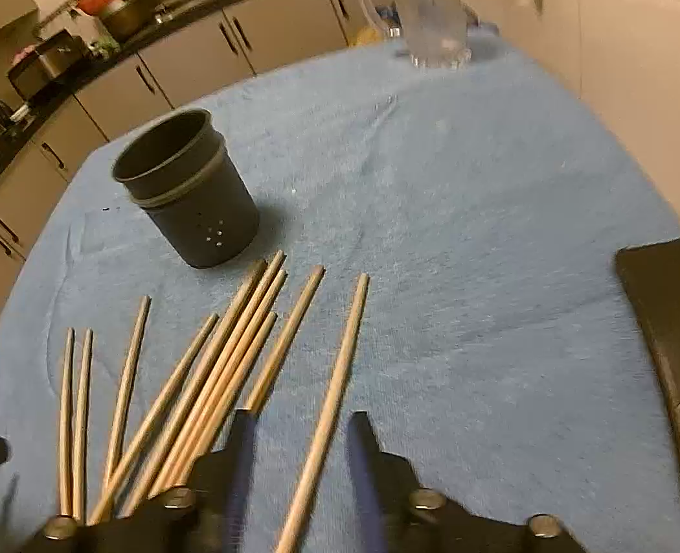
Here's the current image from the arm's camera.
distance camera the point at (367, 183)
Use millimeters.
329
From the camera, how far is the dark cylindrical holder at (192, 196)? Use millimeters.
262
I wonder if the point at (638, 334) is further away from the camera than the point at (117, 411). (yes/no)
no
In this image, which is closer: the point at (50, 304) or the point at (498, 214)?
point at (498, 214)
Would you say the point at (337, 482) lies more than 78 millimetres from where the camera is? (yes/no)
yes
What depth would a depth sensor at the camera report for the point at (401, 432)? Use millimeters.
195
dist the point at (337, 482) to the dark cylindrical holder at (192, 196)? Use millimeters.
206
